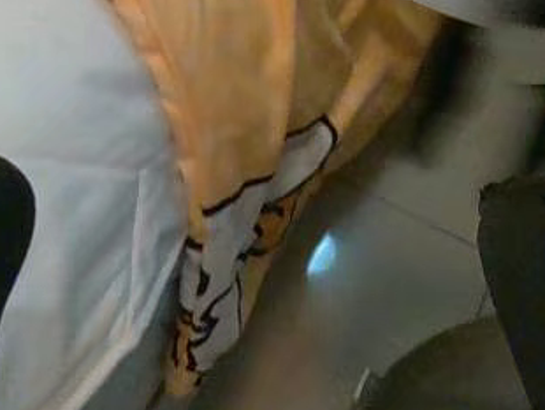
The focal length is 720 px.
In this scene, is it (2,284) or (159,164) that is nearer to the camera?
(2,284)

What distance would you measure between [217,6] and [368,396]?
29.8 cm

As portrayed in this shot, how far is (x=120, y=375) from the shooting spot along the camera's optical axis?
359 mm

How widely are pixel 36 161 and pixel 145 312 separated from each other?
0.299 ft

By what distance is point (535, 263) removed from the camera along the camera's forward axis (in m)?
0.093

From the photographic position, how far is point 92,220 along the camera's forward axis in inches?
11.20

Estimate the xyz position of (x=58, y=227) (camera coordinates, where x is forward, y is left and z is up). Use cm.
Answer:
(27.0, 8.2, -0.9)

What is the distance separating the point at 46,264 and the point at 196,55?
0.116 meters

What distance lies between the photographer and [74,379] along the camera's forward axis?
0.293 meters

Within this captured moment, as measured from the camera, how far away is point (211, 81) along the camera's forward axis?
0.329m

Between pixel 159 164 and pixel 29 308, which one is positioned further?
pixel 159 164

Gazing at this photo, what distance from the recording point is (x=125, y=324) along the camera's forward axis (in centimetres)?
31.4

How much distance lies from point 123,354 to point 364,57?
27.3 centimetres

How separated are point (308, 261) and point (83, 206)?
65.1 cm

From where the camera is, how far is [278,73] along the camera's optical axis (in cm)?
36.6

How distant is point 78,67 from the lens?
28.5 cm

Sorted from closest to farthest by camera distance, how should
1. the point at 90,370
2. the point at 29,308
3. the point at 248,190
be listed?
the point at 29,308 → the point at 90,370 → the point at 248,190

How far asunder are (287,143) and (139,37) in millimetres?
157

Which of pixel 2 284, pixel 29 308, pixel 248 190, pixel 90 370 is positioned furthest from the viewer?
pixel 248 190

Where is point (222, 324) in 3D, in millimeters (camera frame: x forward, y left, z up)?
(440, 31, -72)

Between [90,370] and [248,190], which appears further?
[248,190]

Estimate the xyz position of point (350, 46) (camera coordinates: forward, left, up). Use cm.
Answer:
(45.7, -4.9, 10.0)

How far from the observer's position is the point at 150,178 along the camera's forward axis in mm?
316
